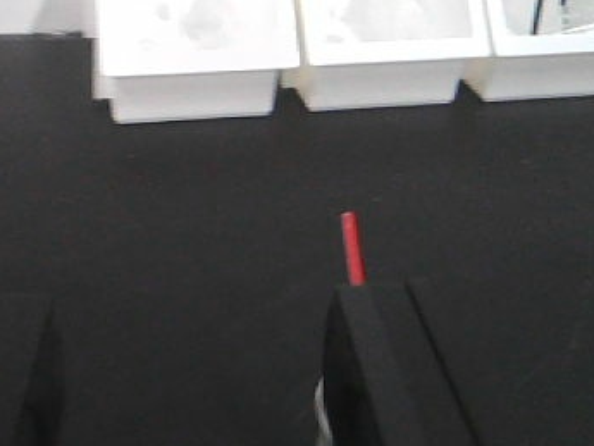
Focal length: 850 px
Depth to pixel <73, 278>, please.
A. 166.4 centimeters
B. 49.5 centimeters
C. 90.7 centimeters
B
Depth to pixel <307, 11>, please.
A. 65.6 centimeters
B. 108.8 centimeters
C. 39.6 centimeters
A
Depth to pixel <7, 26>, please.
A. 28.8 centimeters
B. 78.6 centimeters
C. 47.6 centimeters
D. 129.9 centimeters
B
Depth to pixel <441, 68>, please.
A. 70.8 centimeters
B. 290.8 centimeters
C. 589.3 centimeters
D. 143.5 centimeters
A
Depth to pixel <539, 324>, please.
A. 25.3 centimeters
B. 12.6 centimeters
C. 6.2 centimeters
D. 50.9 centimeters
D
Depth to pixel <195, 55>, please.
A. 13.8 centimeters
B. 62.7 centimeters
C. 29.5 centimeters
B
